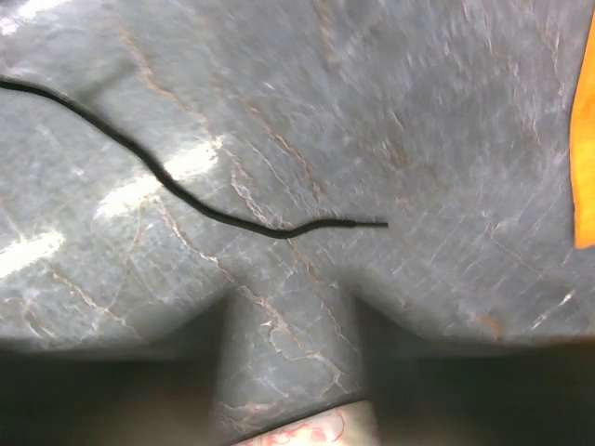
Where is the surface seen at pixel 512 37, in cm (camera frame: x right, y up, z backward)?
(9.6, 8.2, -15.9)

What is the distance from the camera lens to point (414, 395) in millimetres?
92

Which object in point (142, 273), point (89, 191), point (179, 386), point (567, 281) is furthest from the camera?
point (567, 281)

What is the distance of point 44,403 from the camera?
0.052 metres

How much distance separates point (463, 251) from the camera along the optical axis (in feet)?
0.672

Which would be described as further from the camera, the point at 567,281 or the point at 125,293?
the point at 567,281

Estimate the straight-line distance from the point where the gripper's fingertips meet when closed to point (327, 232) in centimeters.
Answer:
5.1

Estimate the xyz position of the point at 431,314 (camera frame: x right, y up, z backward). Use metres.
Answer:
(0.035, -0.023, -0.092)

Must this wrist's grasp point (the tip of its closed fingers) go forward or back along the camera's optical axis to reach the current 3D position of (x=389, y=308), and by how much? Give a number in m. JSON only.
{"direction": "back", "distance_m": 0.033}

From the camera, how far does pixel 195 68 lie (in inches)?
6.09

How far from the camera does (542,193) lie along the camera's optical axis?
0.634ft

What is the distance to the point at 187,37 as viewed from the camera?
5.89 inches

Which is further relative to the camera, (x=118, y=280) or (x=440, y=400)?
(x=118, y=280)

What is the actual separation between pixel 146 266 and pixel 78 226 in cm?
3.8

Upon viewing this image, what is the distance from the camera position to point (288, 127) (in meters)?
0.168

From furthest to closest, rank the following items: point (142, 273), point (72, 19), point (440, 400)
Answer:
1. point (142, 273)
2. point (72, 19)
3. point (440, 400)

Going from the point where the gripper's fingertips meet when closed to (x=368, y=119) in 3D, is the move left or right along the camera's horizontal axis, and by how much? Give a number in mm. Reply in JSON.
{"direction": "right", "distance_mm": 36}

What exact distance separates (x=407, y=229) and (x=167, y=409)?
0.480 feet

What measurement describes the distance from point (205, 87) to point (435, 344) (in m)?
0.136

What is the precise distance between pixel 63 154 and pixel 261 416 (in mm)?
203

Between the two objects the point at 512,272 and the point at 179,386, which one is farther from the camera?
the point at 512,272

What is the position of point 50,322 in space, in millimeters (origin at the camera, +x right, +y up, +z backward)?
(-139, -56, -204)

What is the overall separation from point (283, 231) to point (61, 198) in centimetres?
10.9

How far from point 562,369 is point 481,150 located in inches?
6.24

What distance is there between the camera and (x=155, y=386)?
8.5 cm

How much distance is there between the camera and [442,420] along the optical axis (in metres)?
0.075

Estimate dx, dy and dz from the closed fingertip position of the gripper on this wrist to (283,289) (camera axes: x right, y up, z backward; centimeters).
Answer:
(-0.5, -1.6, -5.7)
